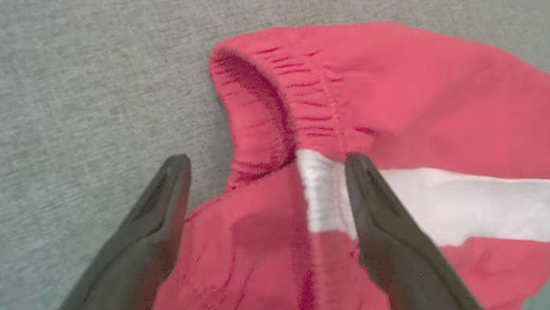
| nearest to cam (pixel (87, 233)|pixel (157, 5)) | pixel (87, 233) |
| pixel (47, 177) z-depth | 12.1cm |
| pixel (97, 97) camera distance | 13.2cm |
